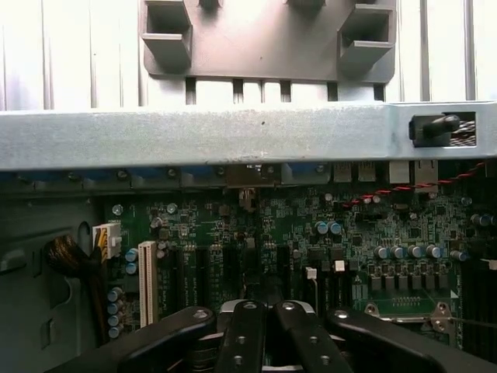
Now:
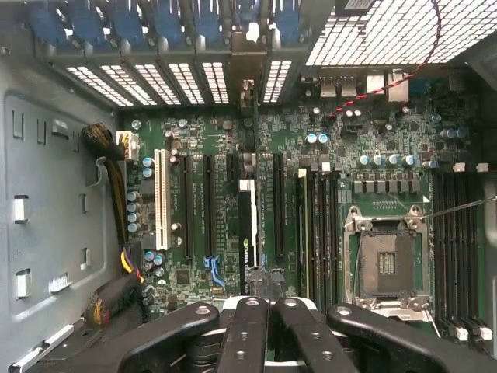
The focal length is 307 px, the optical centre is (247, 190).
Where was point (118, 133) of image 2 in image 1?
[94, 228]
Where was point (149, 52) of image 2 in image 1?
[119, 187]
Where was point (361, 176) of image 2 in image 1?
[379, 269]
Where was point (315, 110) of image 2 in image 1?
[327, 197]
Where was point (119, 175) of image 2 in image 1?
[97, 277]
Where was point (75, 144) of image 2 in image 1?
[37, 265]
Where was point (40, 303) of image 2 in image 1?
out of view
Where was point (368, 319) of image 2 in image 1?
on the gripper
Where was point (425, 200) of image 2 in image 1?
[452, 296]
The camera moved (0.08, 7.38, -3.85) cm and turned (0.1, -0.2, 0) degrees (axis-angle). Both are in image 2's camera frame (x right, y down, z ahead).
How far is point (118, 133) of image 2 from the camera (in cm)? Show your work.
In image 1: (94, 228)
Lens distortion: small
With the camera's turn undone = (94, 228) rotated by (-0.1, 0.2, 0) degrees = (95, 228)
Disparity in y = 228 - 133 = 95 px
Pixels from centre = 228 - 190 = 38 px
Depth = (focal length * move down - pixels from centre * move ahead) / disparity = (307 * 7.38 - 38 * (-3.85)) / 95 = (2265.66 - (-146.3)) / 95 = 2411.96 / 95 = 25.4 cm
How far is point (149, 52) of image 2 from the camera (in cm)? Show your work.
In image 1: (119, 187)
Lens distortion: small
With the camera's turn undone = (119, 187) rotated by (-0.1, 0.2, 0) degrees = (120, 188)
Disparity in y = 188 - 52 = 136 px
Pixels from centre = 188 - 190 = -2 px
Depth = (focal length * move down - pixels from centre * move ahead) / disparity = (307 * 7.38 - (-2) * (-3.85)) / 136 = (2265.66 - 7.7) / 136 = 2257.96 / 136 = 16.6 cm
